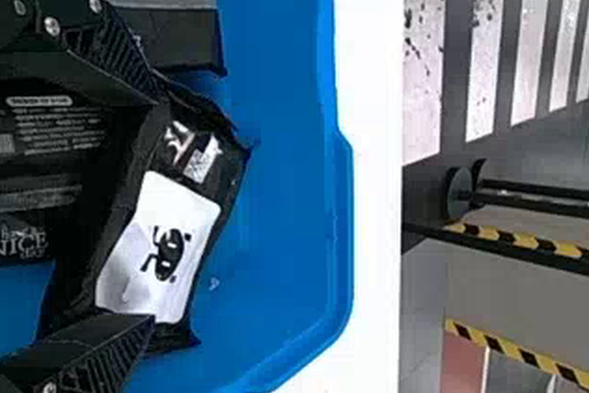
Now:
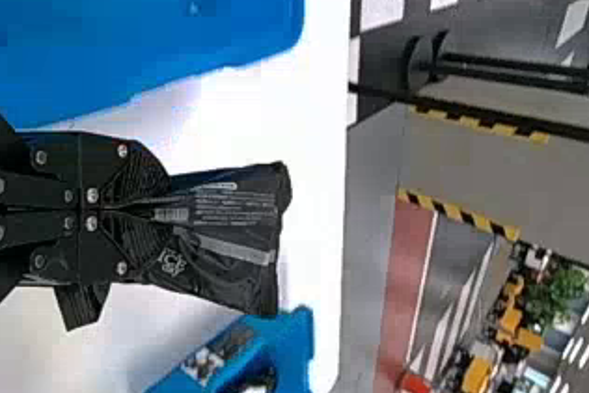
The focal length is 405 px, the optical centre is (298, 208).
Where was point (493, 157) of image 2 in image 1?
[550, 291]
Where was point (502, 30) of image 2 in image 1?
[539, 153]
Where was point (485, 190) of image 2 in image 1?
[546, 327]
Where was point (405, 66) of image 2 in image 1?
[445, 196]
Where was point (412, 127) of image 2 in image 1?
[456, 256]
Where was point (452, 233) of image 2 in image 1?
[508, 364]
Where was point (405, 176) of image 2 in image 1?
[452, 306]
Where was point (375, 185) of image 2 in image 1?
[420, 318]
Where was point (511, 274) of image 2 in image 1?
out of view
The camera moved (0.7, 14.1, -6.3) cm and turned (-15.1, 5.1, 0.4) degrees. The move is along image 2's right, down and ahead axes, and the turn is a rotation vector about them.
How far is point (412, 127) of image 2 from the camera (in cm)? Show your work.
Match in image 1: (456, 256)
Lens distortion: small
Without the rotation = (456, 256) rotated by (15.1, -5.1, -0.4) degrees = (416, 148)
Disparity in y = 148 − 127 = 21 px
Pixels from centre = 148 − 208 = -60 px
Depth = (focal length × move down − pixels from centre × move ahead) / disparity = (405 × 14.1 − (-60) × (-6.3)) / 21 = (5710.5 − 378) / 21 = 5332.5 / 21 = 253.9 cm
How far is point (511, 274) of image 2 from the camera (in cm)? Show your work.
Match in image 1: out of view, so can't triangulate
Depth by eye ≈ 994.1 cm
